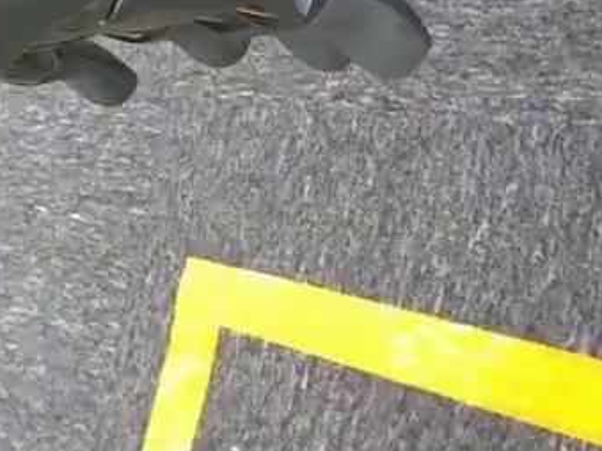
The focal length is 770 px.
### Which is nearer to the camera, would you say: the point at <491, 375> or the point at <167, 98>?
The point at <491, 375>

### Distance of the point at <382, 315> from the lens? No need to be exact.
63 centimeters

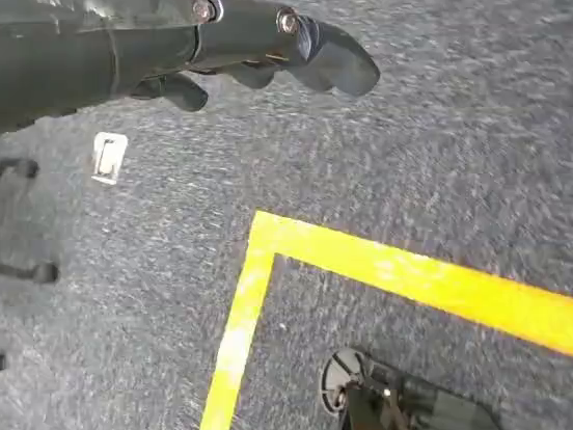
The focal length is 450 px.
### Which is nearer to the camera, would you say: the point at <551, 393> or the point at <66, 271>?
The point at <551, 393>

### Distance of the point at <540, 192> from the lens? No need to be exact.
51 centimeters

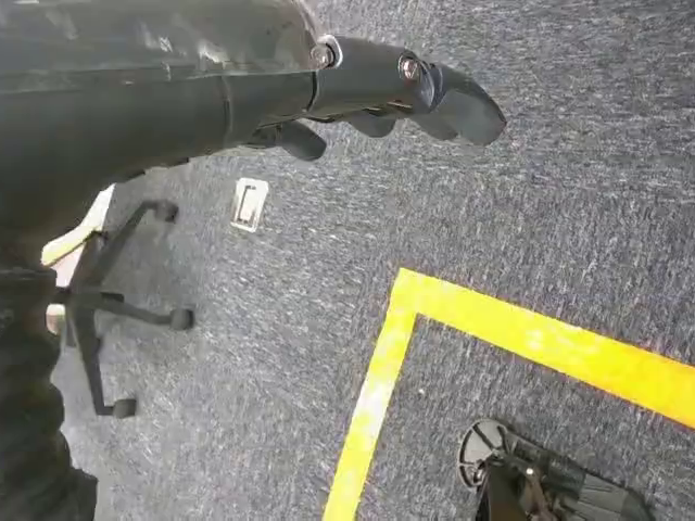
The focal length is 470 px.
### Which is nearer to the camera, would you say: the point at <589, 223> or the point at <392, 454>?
The point at <589, 223>

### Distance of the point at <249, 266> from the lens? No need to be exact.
104 centimeters

